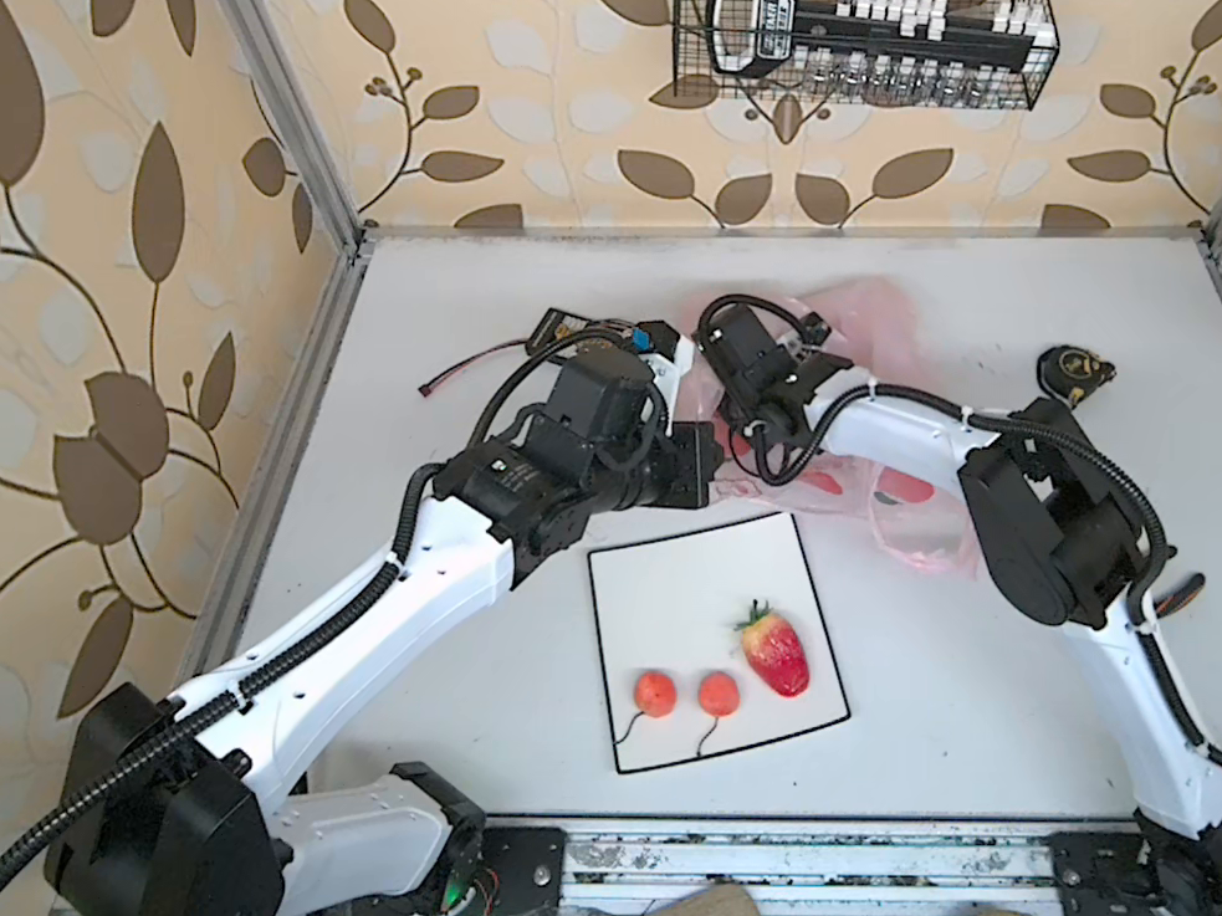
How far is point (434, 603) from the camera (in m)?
0.498
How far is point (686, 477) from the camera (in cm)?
70.2
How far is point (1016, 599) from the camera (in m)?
0.634
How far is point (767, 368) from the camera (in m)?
0.823
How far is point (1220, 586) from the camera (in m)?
0.897
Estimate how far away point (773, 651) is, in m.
0.827
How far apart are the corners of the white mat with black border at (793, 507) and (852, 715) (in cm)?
20.4
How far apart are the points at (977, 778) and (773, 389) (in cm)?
39.4
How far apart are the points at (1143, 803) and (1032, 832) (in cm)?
14.9
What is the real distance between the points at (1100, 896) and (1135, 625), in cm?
29.6
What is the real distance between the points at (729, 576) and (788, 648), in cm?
35.7
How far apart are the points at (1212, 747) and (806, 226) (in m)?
0.794
